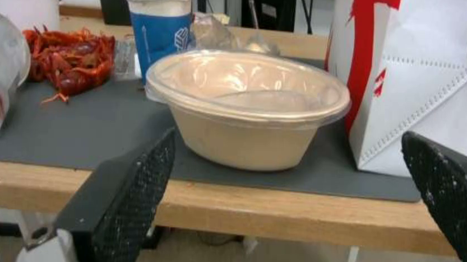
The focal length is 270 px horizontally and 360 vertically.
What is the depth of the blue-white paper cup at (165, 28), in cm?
35.5
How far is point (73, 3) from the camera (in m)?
0.833
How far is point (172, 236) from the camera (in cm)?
129.0
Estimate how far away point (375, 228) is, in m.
0.245
